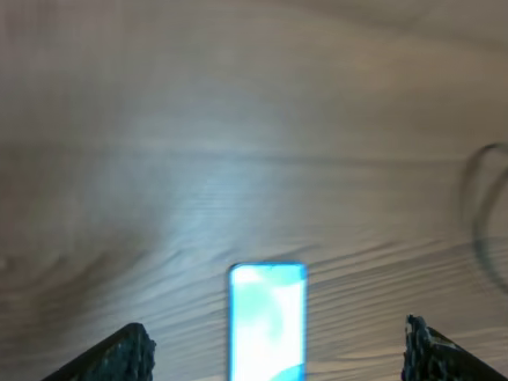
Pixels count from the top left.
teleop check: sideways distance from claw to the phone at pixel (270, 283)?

left 1 cm

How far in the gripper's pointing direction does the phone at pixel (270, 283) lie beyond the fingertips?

approx. 22 cm

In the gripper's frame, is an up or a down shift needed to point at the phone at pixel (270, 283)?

down

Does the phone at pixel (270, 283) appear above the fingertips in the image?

yes

